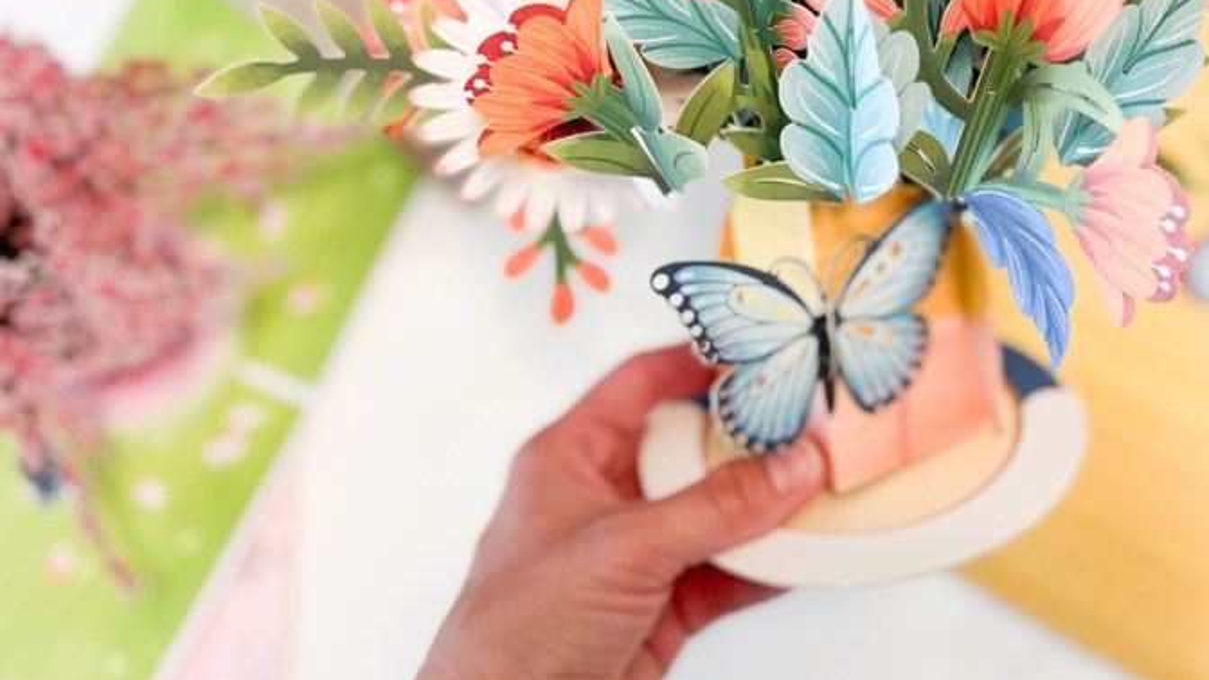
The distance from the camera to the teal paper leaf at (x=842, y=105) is 37.5 cm.
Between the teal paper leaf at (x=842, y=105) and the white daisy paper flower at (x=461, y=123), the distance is 9.4 cm.
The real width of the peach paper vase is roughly 6.2 cm.
